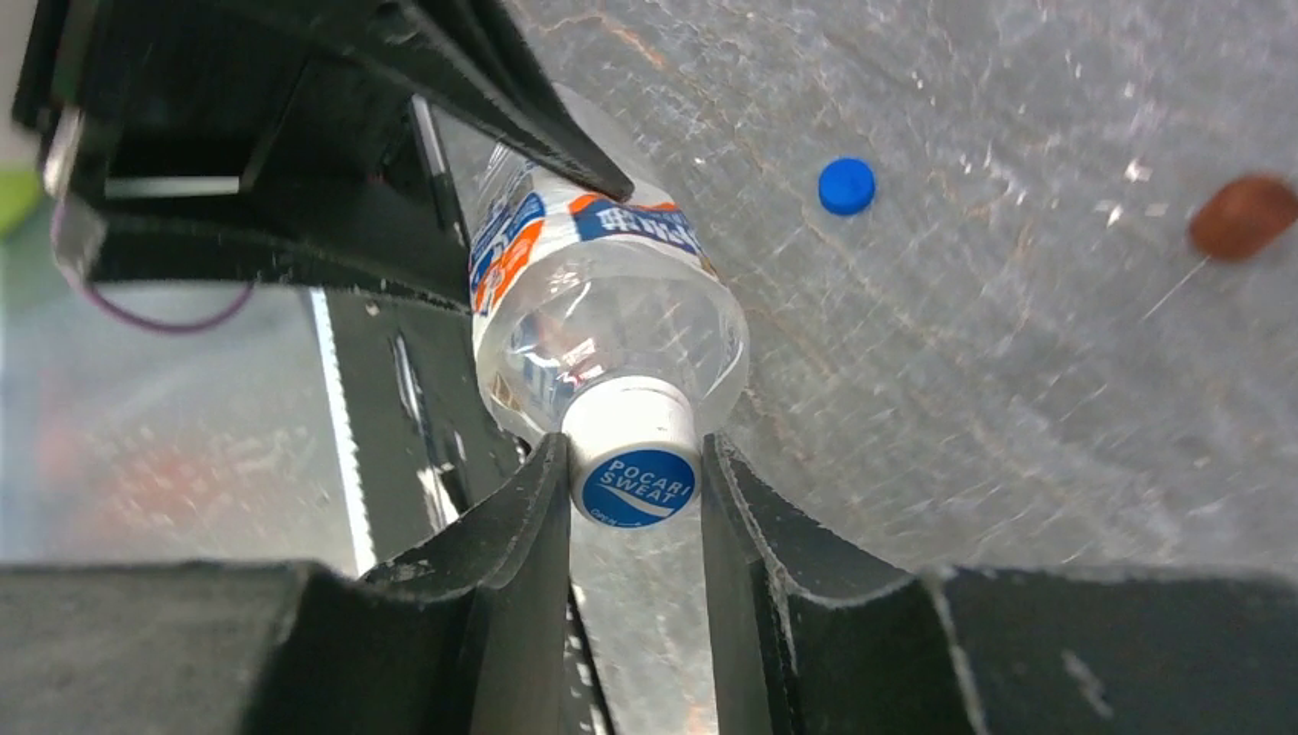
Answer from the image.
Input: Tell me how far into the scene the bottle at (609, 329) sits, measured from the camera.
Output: about 15.6 cm
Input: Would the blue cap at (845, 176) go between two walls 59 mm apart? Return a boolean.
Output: true
